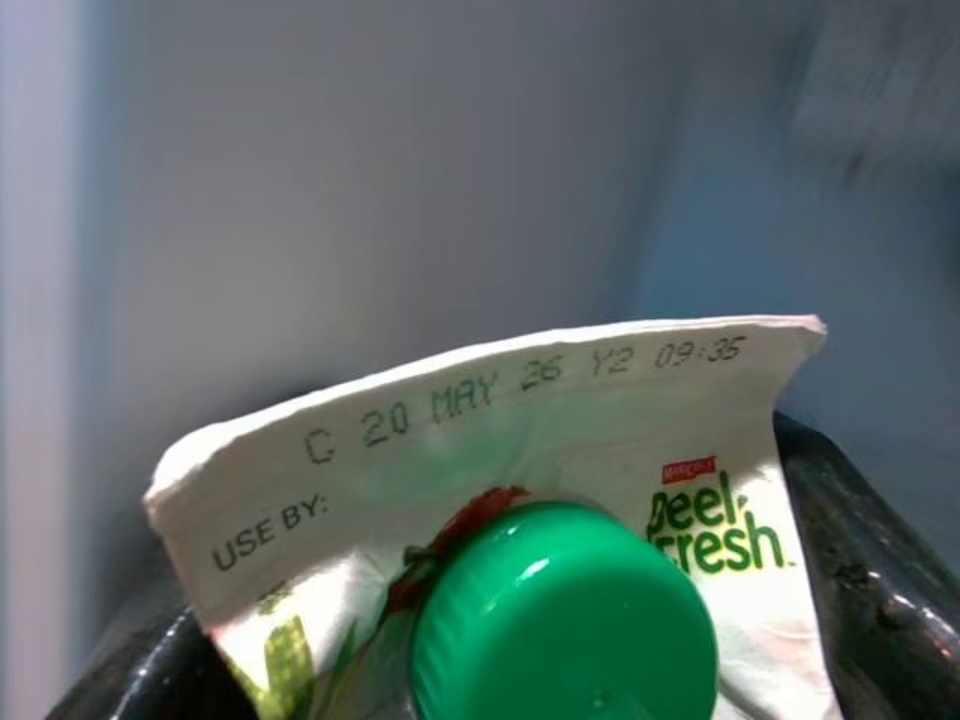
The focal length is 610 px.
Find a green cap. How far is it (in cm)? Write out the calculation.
Location: (561, 618)
Edge pixels: (423, 611), (705, 611)
Span in pixels = 705 - 423 = 282 px
Real span ≈ 3.0 cm
Distance = focal length * real span / span in pixels = 610 * 3.0 / 282 = 6.5 cm
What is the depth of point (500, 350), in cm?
6.0
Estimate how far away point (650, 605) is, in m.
0.06
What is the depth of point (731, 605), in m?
0.07
